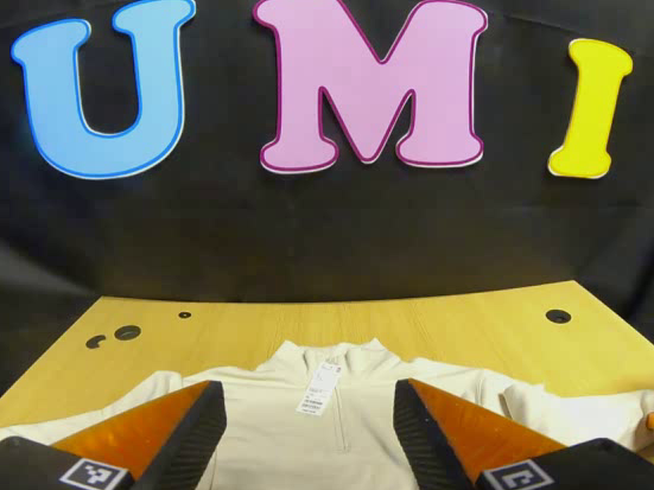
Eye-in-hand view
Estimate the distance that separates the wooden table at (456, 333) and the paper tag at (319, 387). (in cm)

~26.4 cm

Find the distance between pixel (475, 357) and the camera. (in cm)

~54.9 cm

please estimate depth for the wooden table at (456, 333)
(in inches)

~24.3 in

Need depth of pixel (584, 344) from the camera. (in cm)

~52.4 cm

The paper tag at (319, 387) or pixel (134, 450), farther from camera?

the paper tag at (319, 387)

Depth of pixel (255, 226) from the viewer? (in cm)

~63.2 cm

